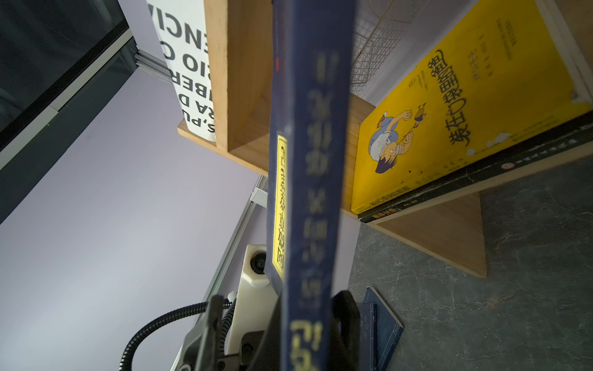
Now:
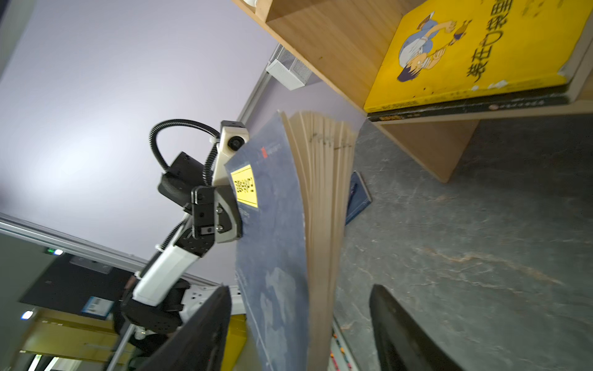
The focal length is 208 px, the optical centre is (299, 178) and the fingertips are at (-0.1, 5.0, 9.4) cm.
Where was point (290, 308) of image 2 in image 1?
out of view
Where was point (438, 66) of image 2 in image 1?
[413, 147]
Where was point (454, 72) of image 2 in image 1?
[435, 146]
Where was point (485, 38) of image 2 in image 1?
[450, 108]
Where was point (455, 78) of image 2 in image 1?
[439, 151]
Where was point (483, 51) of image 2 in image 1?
[455, 118]
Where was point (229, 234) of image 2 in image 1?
out of view
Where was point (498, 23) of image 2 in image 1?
[454, 95]
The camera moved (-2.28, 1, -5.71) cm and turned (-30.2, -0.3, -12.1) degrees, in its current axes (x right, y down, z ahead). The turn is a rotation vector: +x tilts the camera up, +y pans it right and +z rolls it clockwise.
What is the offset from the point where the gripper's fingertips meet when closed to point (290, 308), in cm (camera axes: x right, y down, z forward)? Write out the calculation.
Same point in image 1: out of view, so can't triangulate
Depth by eye ~ 10.1 cm
Right of the camera ~ -0.5 cm
Down from the camera ~ 5.9 cm
Offset = (right, down, depth) - fingertips = (-0.5, 5.9, 10.1) - (-0.1, 5.0, 9.4) = (-0.4, 0.9, 0.7) cm
Would the fingertips close on that exact spot? maybe
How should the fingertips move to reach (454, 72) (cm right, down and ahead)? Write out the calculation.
Same point in image 1: (435, 146)
Lens distortion: small
Corrected for the turn = (435, 146) rotated by (30.2, 0.3, 12.1) degrees = (484, 52)
Shift in x = 484 - 454 = 30 px
Pixels from centre = 484 - 299 = 185 px
Depth = (focal length * move right - pixels from centre * move ahead) / shift = (208 * (-2.28) - 185 * (-5.71)) / 30 = (-474.24 - (-1056.35)) / 30 = 582.11 / 30 = 19.4 cm
Right of the camera ~ 14.4 cm
Down from the camera ~ -9.3 cm
Offset = (right, down, depth) - fingertips = (14.4, -9.3, 19.4) - (-0.1, 5.0, 9.4) = (14.5, -14.3, 10.0) cm
Would the fingertips close on that exact spot? no
